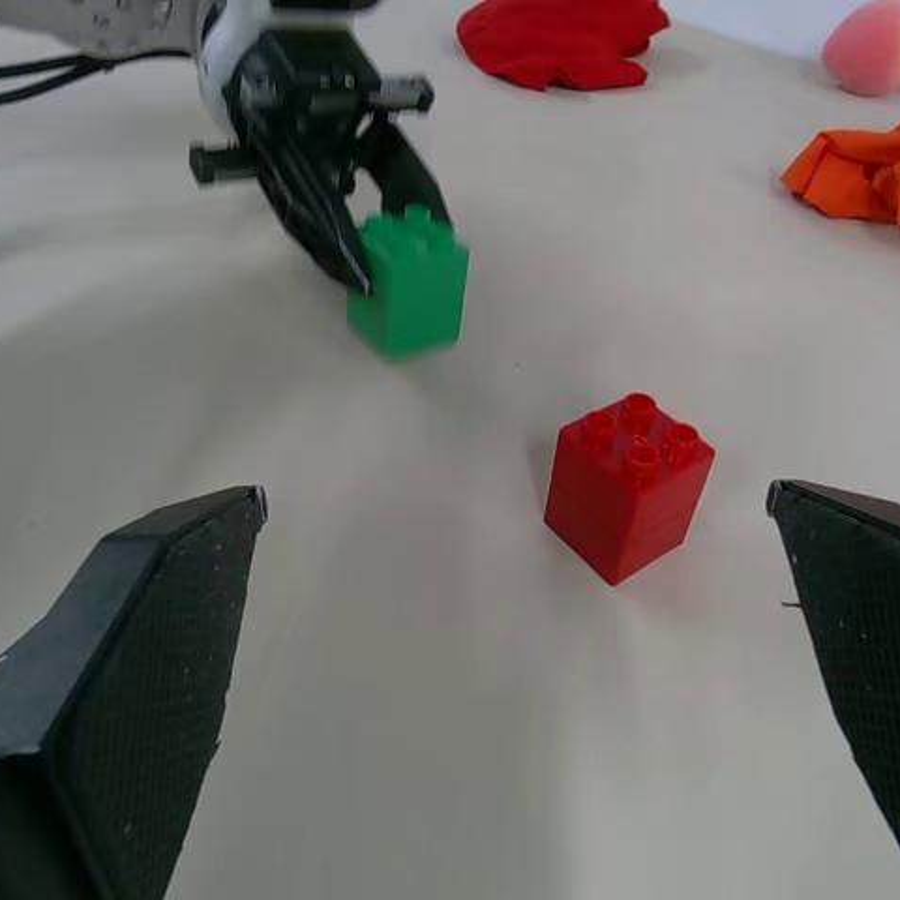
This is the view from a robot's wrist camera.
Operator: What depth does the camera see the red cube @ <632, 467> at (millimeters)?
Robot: 191 mm
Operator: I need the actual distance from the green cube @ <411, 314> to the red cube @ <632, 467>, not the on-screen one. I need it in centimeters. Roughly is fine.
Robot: 11 cm
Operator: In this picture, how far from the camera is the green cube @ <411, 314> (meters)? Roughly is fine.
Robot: 0.27 m
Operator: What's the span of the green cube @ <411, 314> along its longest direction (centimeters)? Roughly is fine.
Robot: 5 cm
